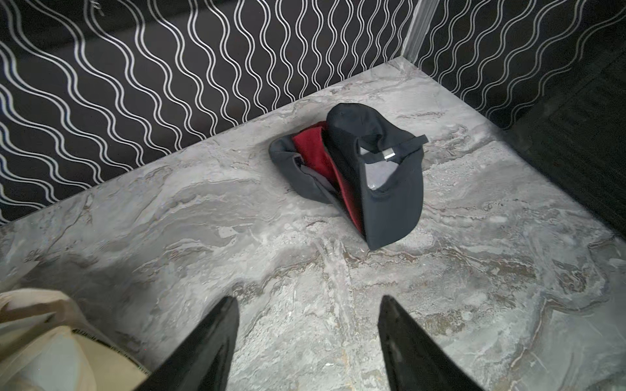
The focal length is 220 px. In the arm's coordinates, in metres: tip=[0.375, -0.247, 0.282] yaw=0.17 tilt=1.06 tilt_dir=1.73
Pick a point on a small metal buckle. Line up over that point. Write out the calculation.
Small metal buckle: at (388, 154)
Where the gripper would land: (306, 330)
Error right in the picture ≈ 0.151 m
Error up in the picture ≈ 0.252 m
Picture right, in the arm's axes = (cos(yaw), sin(yaw)) = (cos(0.17), sin(0.17)) = (0.986, 0.169)
Picture up, in the arm's axes = (-sin(yaw), cos(yaw)) = (-0.169, 0.986)
Move = error right * picture right + error up * picture up = 0.151 * (0.986, 0.169) + 0.252 * (-0.169, 0.986) = (0.106, 0.274) m
Target = tip + move = (0.375, -0.247) + (0.106, 0.274) = (0.481, 0.027) m
Distance to move = sqrt(0.106^2 + 0.274^2) = 0.294 m
Lined up before moving (within 0.02 m)? 0.294 >= 0.02, so no
